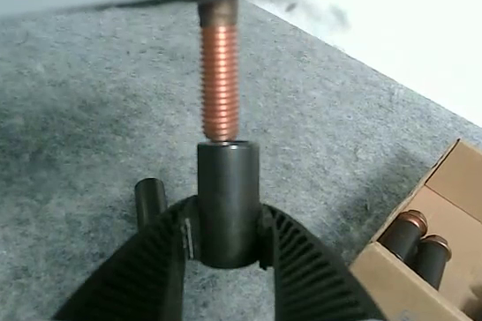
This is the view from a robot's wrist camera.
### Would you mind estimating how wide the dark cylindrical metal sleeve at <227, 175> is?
1.7 centimeters

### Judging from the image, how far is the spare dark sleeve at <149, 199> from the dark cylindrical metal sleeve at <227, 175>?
13.6 centimeters

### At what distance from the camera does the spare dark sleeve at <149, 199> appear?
22.9 centimeters

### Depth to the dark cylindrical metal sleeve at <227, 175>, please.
10.5 centimeters

